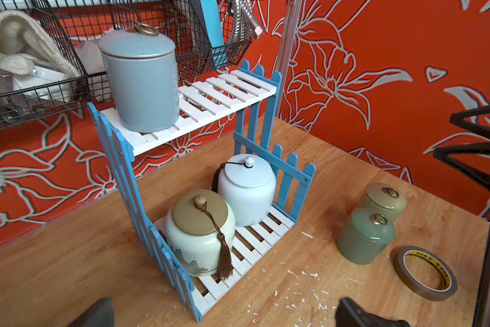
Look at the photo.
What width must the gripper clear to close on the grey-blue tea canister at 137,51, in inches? ~2.9 inches.
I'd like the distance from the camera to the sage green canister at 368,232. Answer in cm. ~42.0 centimeters.
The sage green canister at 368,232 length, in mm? ~108 millimeters.
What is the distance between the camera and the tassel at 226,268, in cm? ~39.3 centimeters.
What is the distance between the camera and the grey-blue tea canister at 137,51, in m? ~0.218 meters.
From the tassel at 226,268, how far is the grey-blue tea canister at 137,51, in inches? ~12.9 inches.
